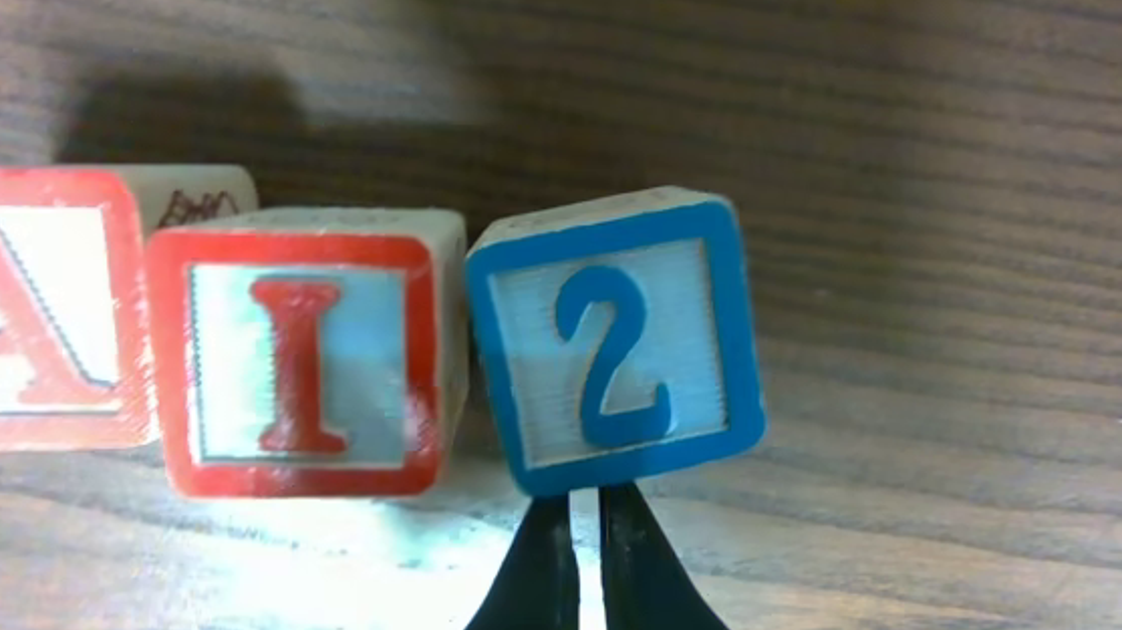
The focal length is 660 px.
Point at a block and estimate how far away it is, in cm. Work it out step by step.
Location: (607, 284)
Opposite edges: (485, 366), (749, 313)
Size in the image = sqrt((749 - 485)**2 + (366 - 313)**2) = 269 px
True size ~ 3.0 cm
Depth = focal length * true size / size in the image = 660 * 3.0 / 269 = 7.4 cm
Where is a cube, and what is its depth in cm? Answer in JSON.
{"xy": [307, 294], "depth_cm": 6.9}
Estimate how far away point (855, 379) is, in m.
0.11
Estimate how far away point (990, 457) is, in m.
0.11
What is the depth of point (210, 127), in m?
0.09
